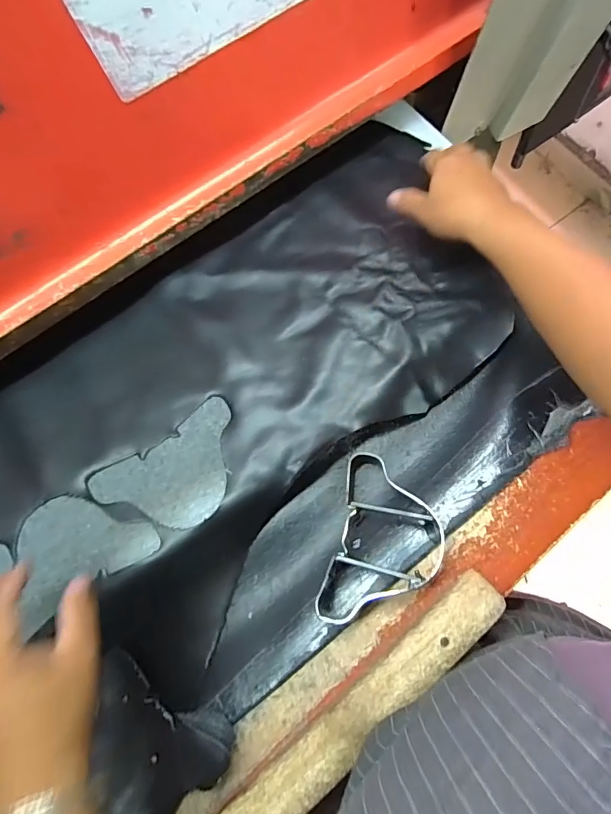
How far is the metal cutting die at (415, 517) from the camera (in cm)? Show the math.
Edges: (373, 452), (332, 627)
Physical span ≈ 16.7 cm
Apparent span = √((373 - 332)² + (627 - 452)²) = 180 px
Focal length ≈ 450 px
Depth = focal length · physical span / apparent span = 450 · 16.7 / 180 = 41.8 cm
